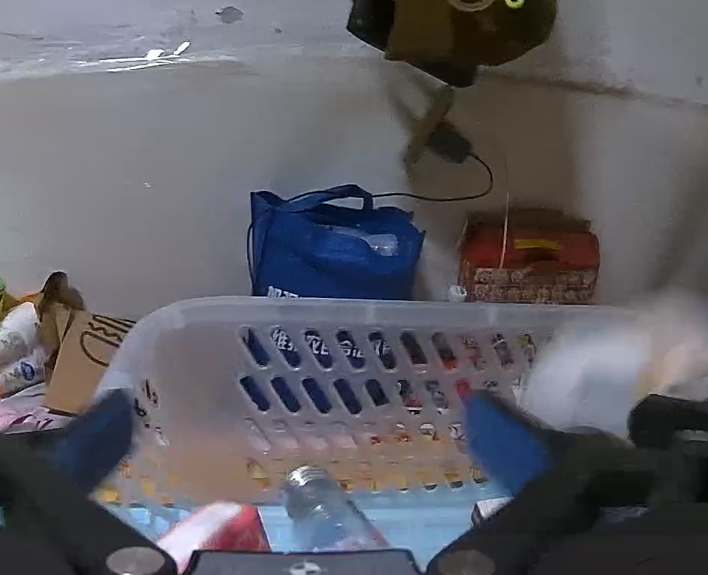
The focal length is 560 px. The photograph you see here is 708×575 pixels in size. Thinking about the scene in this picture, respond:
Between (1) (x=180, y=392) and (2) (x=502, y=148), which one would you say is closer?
(1) (x=180, y=392)

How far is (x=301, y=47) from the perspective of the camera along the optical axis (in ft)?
2.65

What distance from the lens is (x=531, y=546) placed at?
2.58 inches

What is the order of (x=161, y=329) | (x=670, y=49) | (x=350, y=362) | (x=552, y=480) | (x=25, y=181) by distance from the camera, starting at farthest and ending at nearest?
(x=670, y=49) > (x=25, y=181) > (x=350, y=362) > (x=161, y=329) > (x=552, y=480)

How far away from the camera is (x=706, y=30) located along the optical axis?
0.88m

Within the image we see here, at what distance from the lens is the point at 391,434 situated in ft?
0.98

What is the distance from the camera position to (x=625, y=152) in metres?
0.95

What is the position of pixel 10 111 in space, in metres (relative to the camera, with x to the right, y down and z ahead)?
(-0.558, -0.288, 0.757)

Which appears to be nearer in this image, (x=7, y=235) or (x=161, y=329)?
(x=161, y=329)

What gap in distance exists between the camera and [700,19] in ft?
2.85

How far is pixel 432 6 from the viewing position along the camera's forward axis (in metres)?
0.59

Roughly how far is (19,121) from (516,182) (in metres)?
0.85

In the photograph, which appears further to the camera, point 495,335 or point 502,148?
point 502,148

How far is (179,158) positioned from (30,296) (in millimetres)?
371

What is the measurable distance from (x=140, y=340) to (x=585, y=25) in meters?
0.94

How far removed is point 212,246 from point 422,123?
400 millimetres

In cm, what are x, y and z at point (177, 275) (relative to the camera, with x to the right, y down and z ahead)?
(-29.8, -1.9, 91.5)

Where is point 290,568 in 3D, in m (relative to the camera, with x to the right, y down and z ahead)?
(-0.007, 0.034, 0.061)

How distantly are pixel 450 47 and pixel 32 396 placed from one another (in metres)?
0.84

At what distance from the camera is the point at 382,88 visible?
0.85 meters

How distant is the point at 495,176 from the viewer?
93.2cm

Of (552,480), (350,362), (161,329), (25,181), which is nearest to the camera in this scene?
(552,480)

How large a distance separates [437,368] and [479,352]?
24mm
